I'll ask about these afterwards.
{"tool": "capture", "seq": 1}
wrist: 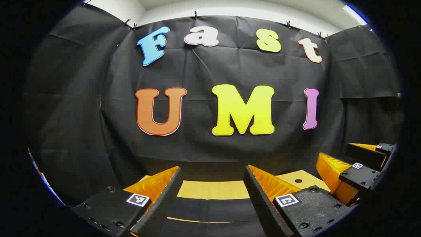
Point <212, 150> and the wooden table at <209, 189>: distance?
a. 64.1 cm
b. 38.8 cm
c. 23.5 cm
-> c. 23.5 cm
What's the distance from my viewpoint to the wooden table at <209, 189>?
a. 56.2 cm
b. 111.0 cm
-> a. 56.2 cm
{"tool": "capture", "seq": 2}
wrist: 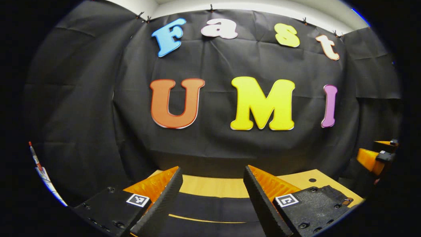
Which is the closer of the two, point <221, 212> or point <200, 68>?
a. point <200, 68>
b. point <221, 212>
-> b. point <221, 212>
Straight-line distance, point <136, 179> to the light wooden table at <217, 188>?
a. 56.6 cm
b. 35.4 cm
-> a. 56.6 cm
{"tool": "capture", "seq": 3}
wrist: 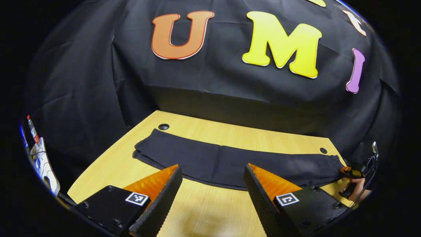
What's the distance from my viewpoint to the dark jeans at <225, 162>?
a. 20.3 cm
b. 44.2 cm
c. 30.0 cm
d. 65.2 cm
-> b. 44.2 cm
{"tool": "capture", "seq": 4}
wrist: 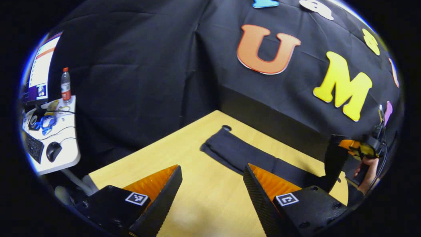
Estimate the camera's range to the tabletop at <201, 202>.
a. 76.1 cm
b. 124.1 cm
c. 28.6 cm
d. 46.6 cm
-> c. 28.6 cm
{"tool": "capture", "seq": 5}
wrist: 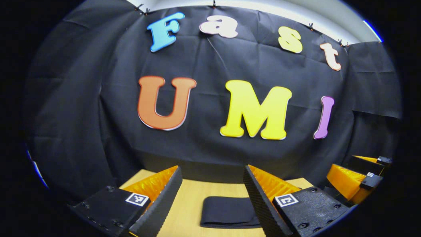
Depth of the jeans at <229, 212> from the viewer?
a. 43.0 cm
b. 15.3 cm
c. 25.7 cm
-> a. 43.0 cm
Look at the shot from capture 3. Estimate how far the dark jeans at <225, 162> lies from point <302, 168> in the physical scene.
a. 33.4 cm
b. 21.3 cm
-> a. 33.4 cm
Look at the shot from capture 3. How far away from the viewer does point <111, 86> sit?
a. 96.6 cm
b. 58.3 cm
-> b. 58.3 cm
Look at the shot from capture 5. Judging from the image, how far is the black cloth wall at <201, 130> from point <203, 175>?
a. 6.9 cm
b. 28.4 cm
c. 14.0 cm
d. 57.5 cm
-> b. 28.4 cm
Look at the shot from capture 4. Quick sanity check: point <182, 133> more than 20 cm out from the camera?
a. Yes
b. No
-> a. Yes
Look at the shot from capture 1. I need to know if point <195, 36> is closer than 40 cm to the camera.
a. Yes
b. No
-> b. No
